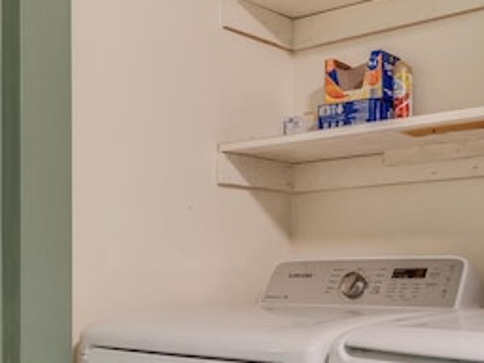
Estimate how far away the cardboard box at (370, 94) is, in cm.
202.1
